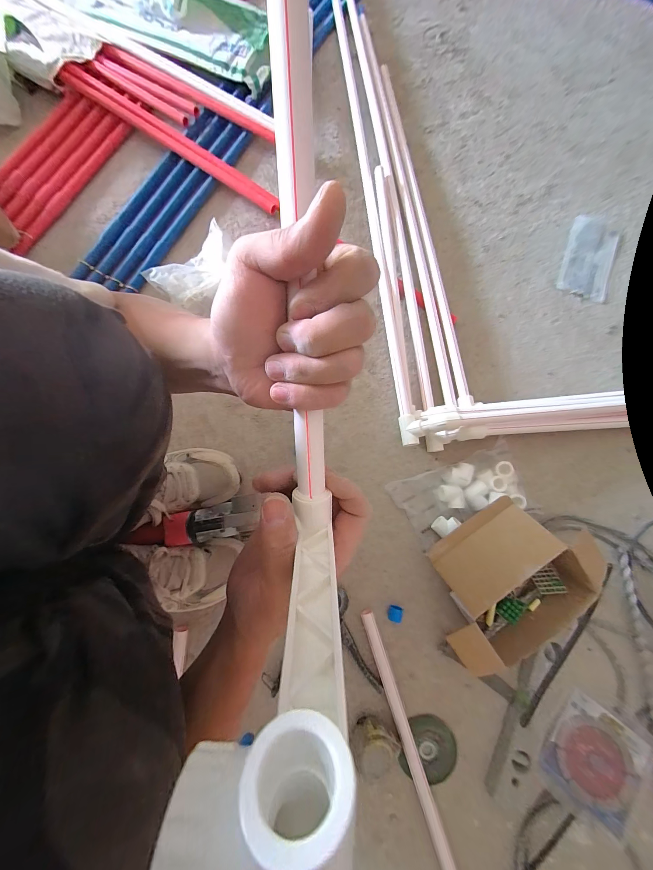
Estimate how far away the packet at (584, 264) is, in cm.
64.9
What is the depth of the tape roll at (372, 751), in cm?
44.7
